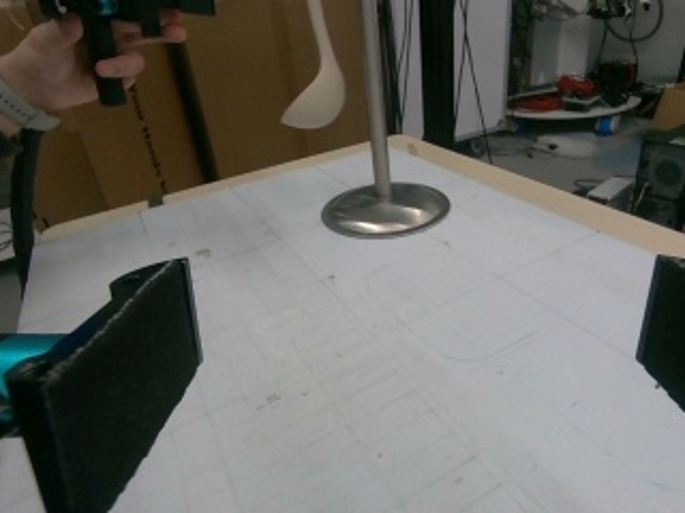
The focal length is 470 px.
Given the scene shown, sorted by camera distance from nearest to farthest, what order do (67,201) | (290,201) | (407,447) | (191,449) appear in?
(407,447), (191,449), (290,201), (67,201)

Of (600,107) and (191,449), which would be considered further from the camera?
(600,107)

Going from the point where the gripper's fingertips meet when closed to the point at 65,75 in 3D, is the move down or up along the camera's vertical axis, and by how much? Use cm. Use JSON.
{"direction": "up", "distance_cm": 16.9}

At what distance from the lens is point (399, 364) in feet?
1.038

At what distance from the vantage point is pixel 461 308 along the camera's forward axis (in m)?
0.360

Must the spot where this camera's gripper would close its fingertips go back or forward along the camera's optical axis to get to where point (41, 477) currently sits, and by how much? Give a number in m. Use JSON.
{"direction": "back", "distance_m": 0.055}

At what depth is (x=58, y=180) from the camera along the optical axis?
61.51 inches

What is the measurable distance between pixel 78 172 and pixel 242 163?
616 mm

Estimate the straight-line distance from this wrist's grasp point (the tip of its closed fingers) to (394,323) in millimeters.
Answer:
249

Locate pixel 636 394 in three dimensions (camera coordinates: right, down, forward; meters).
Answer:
(0.175, 0.082, 0.266)

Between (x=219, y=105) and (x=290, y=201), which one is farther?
(x=219, y=105)

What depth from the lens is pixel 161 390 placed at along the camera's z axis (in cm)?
8.0

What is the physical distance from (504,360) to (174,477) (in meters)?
0.212

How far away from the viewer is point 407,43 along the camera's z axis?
68.79 inches

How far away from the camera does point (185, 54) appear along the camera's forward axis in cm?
169.9

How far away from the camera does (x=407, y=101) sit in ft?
6.131

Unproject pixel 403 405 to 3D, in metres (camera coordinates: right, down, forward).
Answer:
(0.038, 0.092, 0.285)

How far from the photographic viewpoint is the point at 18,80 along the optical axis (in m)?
0.421

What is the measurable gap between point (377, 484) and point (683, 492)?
148 mm

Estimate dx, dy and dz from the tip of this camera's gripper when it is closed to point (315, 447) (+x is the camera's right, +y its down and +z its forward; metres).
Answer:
(-0.030, 0.103, 0.155)

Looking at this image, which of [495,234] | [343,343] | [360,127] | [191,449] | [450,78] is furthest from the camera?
[360,127]

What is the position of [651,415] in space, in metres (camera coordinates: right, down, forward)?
(0.175, 0.090, 0.252)

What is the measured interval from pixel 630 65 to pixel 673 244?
11.148 ft

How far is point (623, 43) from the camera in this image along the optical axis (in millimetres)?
3217

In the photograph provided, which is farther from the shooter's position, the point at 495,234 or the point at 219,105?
the point at 219,105

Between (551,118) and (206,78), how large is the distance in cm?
226.8

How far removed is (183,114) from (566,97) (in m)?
2.493
